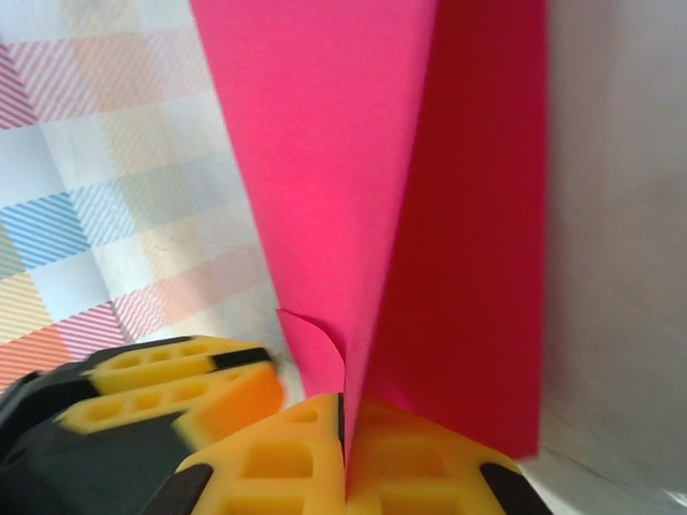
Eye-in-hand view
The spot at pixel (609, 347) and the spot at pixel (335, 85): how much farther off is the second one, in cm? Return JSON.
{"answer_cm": 2.1}
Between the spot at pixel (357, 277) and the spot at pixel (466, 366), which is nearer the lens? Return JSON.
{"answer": "spot at pixel (466, 366)"}
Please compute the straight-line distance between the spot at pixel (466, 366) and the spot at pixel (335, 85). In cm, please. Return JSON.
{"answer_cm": 5.9}
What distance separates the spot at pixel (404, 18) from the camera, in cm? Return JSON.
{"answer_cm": 6.4}
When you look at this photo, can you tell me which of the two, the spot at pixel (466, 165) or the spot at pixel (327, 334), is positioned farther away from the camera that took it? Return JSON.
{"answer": "spot at pixel (327, 334)"}
